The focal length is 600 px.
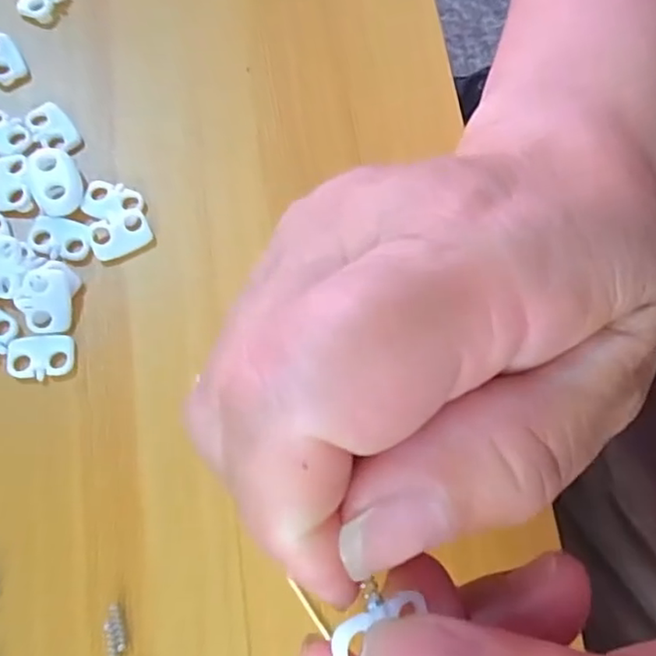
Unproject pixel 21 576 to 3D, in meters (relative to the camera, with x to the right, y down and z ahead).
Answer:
(-0.081, 0.066, 0.160)

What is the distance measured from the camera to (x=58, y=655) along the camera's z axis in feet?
0.51

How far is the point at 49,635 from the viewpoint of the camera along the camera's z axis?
0.512 feet

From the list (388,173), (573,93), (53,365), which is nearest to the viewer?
(388,173)

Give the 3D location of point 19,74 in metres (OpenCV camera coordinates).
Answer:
(-0.103, -0.084, 0.201)

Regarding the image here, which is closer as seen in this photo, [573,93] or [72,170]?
[573,93]

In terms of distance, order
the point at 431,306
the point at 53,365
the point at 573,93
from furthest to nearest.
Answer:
the point at 53,365, the point at 573,93, the point at 431,306

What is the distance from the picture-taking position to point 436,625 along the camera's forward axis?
90 mm

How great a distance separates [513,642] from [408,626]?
15 millimetres

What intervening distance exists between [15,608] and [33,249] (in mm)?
101

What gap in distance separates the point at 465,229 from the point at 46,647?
0.15 metres

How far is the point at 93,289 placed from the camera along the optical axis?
18.4 centimetres

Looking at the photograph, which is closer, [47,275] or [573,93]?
[573,93]

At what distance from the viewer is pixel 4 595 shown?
15.7 cm

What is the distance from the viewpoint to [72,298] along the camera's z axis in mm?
181

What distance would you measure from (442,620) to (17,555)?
4.85 inches

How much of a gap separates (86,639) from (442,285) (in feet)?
0.46

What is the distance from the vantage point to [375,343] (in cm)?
7.8

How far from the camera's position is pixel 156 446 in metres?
0.17

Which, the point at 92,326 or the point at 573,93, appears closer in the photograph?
the point at 573,93

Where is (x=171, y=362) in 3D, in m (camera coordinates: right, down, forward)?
(-0.047, 0.010, 0.182)

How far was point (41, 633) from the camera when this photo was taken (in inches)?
6.15

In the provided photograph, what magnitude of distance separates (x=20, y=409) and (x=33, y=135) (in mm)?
89
